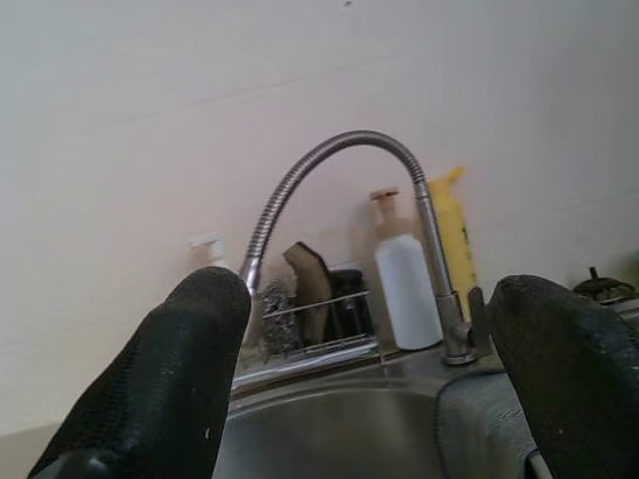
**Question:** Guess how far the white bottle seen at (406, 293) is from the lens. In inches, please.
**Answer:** 21.2 in

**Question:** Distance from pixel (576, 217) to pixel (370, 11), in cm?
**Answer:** 37.6 cm

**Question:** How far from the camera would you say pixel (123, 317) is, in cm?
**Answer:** 60.3 cm

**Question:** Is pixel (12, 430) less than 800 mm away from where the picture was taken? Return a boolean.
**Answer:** True

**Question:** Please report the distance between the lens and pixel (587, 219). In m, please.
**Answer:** 0.607 m

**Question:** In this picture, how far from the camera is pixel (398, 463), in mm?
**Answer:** 458 mm

